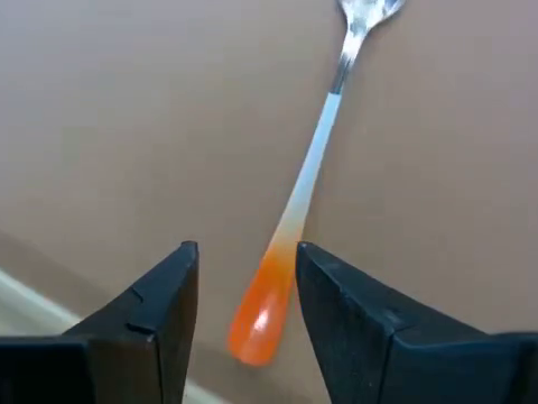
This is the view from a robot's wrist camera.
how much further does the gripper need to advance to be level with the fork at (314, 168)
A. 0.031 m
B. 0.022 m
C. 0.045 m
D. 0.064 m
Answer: D.
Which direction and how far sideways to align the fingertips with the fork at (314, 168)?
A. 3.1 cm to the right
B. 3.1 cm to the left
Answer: A.
